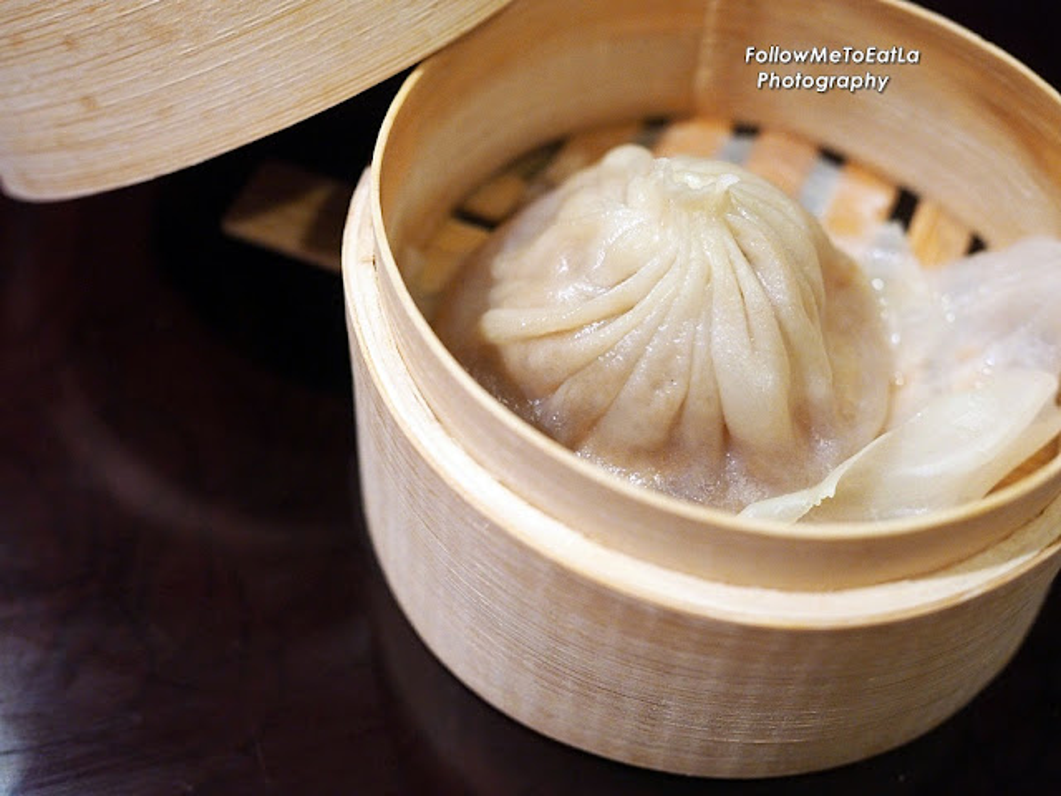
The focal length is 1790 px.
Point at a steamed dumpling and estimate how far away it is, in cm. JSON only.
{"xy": [678, 329], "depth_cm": 25.5}
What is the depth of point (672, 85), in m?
0.31
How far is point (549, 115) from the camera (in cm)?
30.4
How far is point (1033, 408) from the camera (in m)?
0.25
